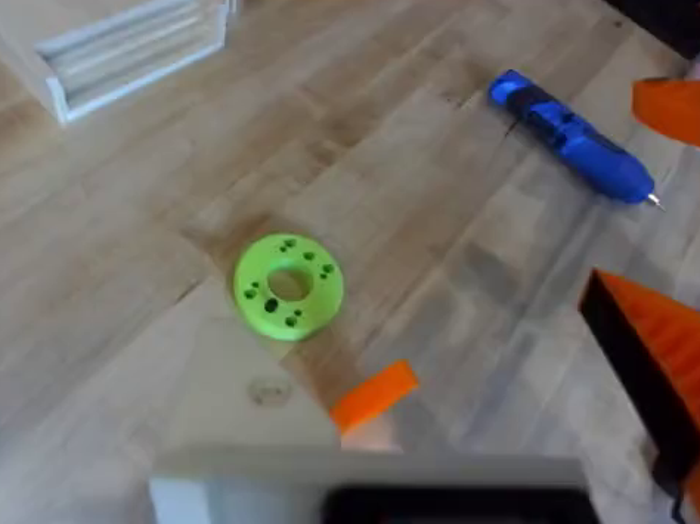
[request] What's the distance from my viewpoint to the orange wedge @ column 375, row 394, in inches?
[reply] about 14.1 inches
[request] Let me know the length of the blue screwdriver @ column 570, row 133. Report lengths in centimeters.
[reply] about 23.4 centimeters
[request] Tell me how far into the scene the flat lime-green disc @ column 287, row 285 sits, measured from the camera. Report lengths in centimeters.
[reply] about 45.3 centimeters
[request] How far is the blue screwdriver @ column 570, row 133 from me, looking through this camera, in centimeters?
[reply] about 58.1 centimeters
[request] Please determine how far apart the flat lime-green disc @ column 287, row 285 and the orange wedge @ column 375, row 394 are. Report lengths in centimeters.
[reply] about 13.5 centimeters
